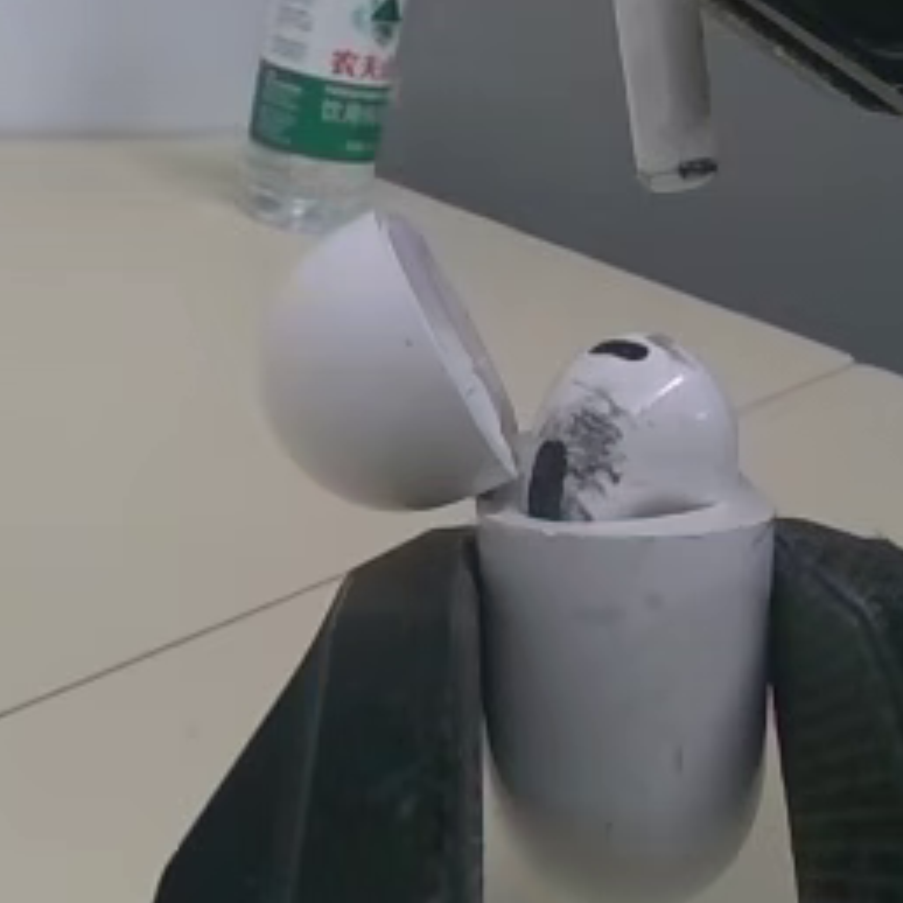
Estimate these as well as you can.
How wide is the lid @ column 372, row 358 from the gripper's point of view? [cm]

Just about 1.5 centimeters.

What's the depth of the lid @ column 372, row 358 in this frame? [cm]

The depth is 8.8 centimeters.

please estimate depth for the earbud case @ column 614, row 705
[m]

0.087 meters, roughly.

